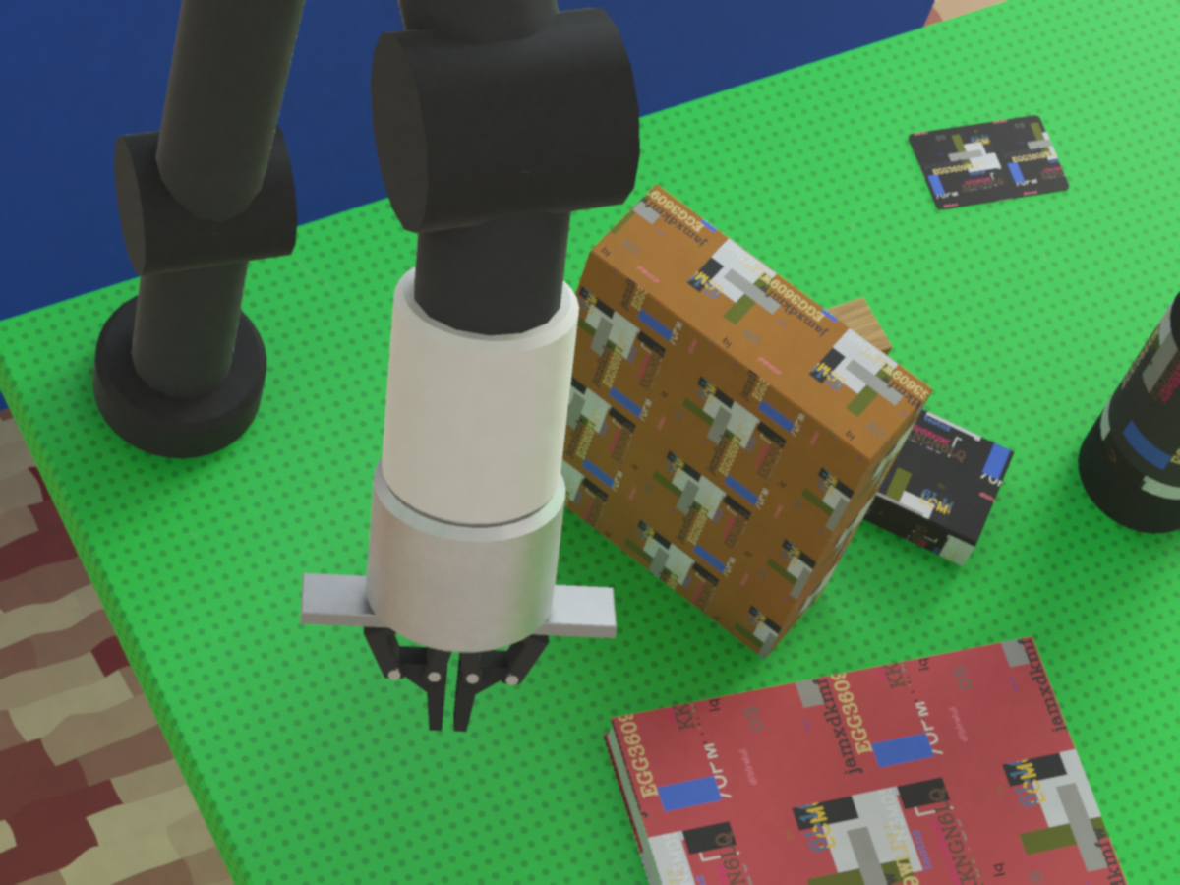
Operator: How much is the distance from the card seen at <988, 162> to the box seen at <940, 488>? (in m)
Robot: 0.24
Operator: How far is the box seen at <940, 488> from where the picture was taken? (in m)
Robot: 1.69
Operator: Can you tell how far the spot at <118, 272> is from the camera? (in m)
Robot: 2.29
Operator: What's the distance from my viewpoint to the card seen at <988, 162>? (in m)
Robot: 1.84
